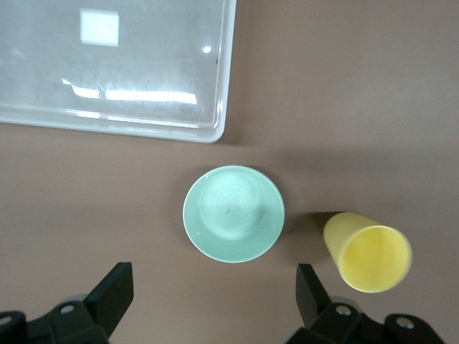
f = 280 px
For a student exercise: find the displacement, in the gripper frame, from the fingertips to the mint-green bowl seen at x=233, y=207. 1cm right; 0cm up; 21cm forward.
